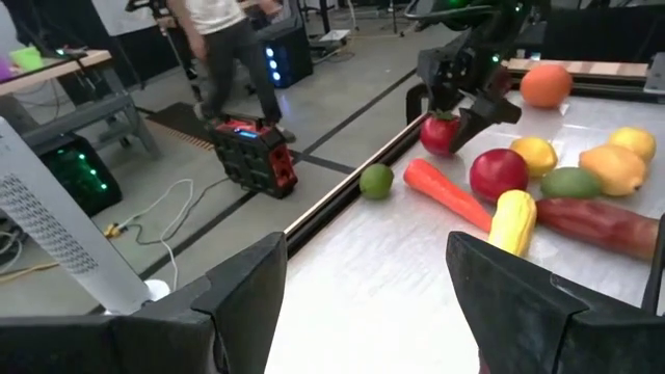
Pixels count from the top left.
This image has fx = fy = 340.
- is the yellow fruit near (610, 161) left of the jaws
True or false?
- false
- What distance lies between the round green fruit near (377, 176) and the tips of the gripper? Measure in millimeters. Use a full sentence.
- Distance from the claw tips to the round green fruit near (377, 176) is estimated at 365mm.
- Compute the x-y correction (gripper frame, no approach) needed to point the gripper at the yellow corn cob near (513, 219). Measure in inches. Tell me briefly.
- It's 7.1in to the right and 3.8in down.
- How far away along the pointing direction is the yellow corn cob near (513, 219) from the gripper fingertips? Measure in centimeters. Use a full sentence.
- Ignoring sideways offset, the yellow corn cob near (513, 219) is ahead of the fingertips along the gripper's pointing direction by 23.1cm.
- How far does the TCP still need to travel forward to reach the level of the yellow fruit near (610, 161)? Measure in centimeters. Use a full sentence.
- In the pointing direction, the distance still to close between the jaws and the yellow fruit near (610, 161) is 28.4cm.
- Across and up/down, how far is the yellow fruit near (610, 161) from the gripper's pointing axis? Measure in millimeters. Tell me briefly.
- The gripper should go 311mm to the right and 46mm down.
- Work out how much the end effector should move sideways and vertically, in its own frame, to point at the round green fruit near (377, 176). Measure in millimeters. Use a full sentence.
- It's 47mm to the right and 86mm down in the gripper's frame.
